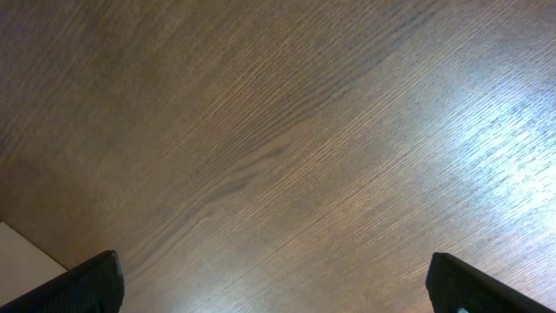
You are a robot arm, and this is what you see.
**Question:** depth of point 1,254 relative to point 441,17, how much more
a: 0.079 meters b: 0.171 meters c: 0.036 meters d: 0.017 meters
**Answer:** a

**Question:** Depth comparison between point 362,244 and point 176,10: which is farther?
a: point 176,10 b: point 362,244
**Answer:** b

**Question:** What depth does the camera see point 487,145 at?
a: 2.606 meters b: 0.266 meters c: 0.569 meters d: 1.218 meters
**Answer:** b

